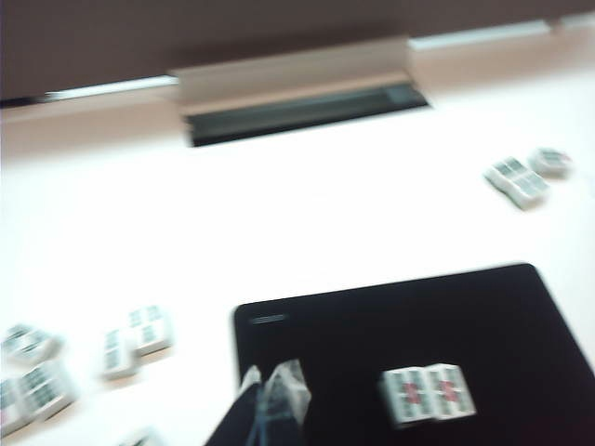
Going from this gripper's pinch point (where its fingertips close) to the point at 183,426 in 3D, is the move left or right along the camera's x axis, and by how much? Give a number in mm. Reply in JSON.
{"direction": "left", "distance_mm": 105}

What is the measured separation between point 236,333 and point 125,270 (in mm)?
152

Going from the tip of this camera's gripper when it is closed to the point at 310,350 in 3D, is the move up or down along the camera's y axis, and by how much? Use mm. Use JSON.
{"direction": "down", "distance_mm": 94}

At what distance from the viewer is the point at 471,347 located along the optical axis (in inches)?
17.71

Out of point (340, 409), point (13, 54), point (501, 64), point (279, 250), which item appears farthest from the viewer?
point (501, 64)

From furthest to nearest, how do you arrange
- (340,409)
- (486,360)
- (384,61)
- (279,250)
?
(384,61)
(279,250)
(486,360)
(340,409)

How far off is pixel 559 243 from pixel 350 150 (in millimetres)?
295

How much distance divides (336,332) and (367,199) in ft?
0.62

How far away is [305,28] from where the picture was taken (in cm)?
62.6

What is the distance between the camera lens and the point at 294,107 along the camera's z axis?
65.7cm

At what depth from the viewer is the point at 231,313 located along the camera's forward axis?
462 millimetres

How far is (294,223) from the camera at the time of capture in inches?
21.00

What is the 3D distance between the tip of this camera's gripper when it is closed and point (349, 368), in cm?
35.8

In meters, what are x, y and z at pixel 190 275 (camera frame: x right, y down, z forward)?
(-0.133, 0.059, 0.486)

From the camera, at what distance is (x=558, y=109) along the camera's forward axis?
26.60 inches

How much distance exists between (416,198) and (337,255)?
0.471 ft

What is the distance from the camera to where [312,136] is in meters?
0.62

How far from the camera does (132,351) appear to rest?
416 mm

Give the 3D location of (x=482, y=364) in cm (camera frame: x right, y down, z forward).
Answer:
(18.3, 14.6, 43.9)

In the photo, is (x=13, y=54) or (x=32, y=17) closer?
(x=32, y=17)

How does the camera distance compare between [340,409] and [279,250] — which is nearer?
[340,409]

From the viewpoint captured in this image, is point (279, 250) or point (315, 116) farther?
point (315, 116)

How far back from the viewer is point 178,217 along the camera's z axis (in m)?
0.53

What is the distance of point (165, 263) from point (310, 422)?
0.785 feet

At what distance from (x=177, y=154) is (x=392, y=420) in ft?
1.41

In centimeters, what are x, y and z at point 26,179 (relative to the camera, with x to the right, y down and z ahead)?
(-36.4, -5.8, 55.4)

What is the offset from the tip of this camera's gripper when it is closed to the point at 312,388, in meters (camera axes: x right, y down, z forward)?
(0.017, 0.125, 0.324)
